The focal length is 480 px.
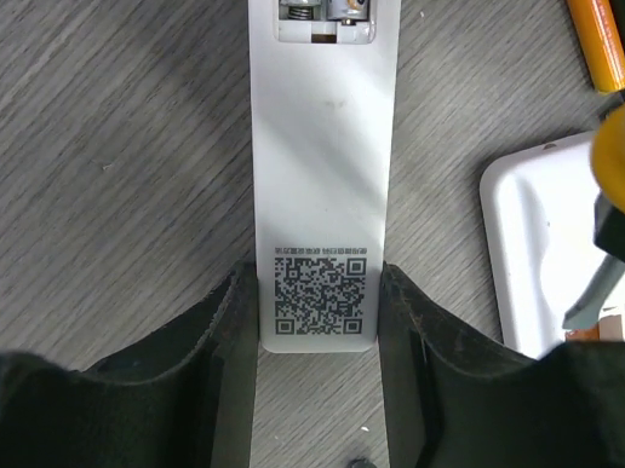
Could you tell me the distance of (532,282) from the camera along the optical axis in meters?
0.15

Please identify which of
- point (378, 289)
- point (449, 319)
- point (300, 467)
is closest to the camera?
point (449, 319)

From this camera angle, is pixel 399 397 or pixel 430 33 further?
pixel 430 33

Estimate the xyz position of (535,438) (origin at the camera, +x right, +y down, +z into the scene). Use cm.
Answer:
(2.1, 1.9, 4.4)

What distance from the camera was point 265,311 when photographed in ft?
0.44

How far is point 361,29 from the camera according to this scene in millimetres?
110

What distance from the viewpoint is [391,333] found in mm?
106

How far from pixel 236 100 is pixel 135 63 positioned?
0.03 meters

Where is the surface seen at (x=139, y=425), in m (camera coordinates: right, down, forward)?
(-0.018, 0.020, 0.052)

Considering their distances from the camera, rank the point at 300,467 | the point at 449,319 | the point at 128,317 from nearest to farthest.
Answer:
the point at 449,319 → the point at 128,317 → the point at 300,467

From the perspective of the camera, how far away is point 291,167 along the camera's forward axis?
4.76 inches

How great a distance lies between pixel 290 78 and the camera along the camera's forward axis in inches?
4.46

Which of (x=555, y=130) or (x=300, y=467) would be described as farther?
(x=300, y=467)

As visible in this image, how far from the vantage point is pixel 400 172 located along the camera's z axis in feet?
0.49

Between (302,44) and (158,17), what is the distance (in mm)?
45

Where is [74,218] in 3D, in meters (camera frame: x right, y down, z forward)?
(-0.070, -0.005, 0.141)

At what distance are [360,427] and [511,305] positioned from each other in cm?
7.2

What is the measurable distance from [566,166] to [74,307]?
0.514 feet

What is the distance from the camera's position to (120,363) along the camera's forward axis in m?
0.07

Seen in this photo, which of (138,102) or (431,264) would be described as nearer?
(138,102)

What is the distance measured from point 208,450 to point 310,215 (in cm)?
6.4

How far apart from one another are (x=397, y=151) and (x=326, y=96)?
4.2cm

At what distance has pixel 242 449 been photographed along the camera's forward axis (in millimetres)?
108
